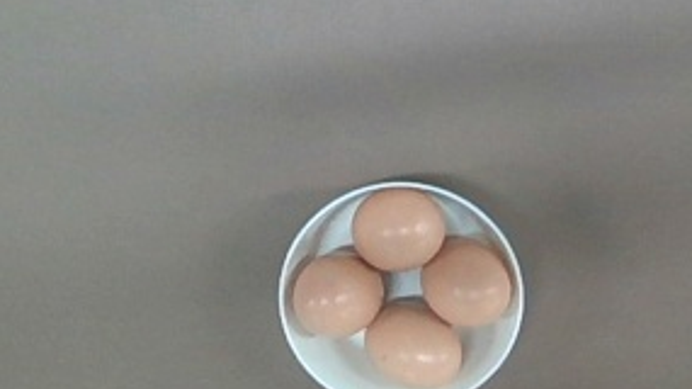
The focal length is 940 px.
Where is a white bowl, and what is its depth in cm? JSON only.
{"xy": [341, 363], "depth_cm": 47.7}
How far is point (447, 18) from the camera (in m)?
0.47
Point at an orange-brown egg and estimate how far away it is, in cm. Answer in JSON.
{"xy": [399, 224], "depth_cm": 45.3}
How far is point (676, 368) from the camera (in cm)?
51.6
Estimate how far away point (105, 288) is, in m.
0.50
